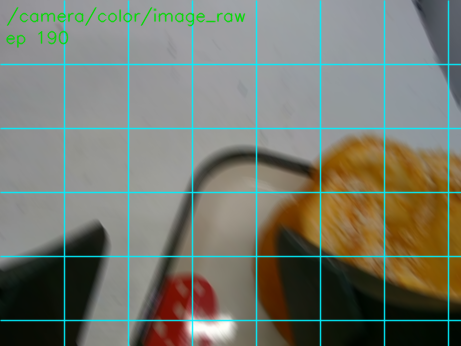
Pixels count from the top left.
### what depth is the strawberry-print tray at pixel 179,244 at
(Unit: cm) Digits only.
20.0

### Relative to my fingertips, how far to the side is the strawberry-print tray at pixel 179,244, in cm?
left by 0.9

